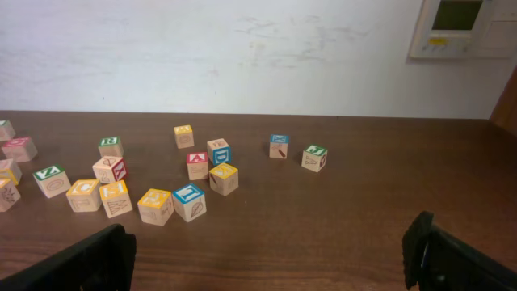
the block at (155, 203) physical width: 1.7 in.
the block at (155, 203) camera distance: 12.4 in.
